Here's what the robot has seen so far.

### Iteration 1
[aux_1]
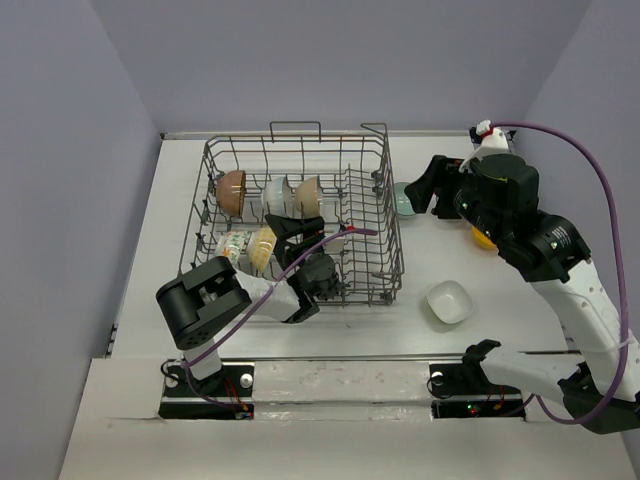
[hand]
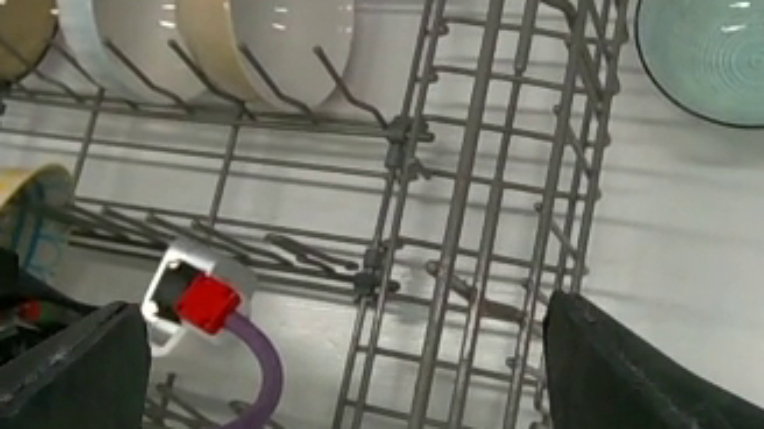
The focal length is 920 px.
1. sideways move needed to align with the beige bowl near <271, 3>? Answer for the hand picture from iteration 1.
5.1 cm to the left to line up with the beige bowl near <271, 3>.

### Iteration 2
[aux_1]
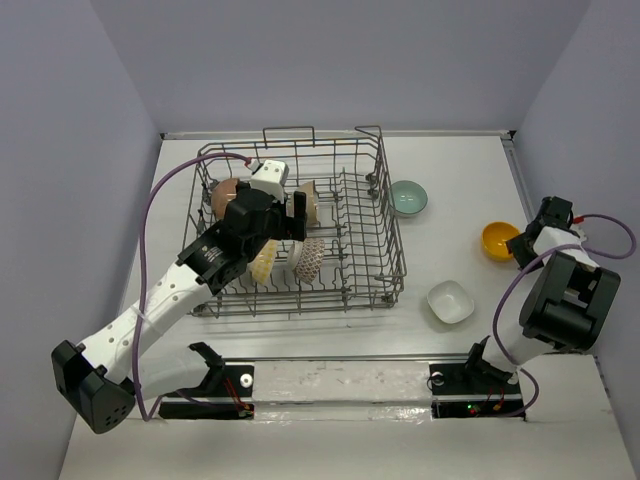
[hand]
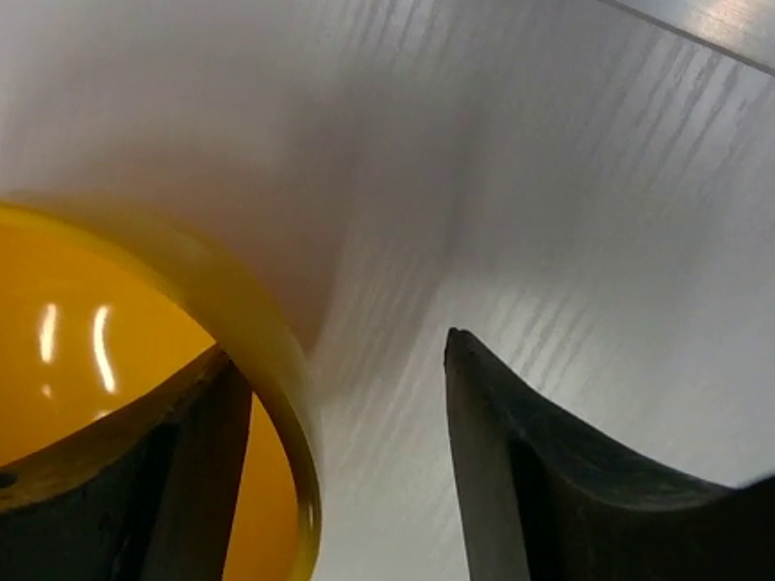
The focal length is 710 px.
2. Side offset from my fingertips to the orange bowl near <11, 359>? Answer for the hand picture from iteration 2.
Close to 8.3 cm to the left.
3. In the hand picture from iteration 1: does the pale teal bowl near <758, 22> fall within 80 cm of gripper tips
yes
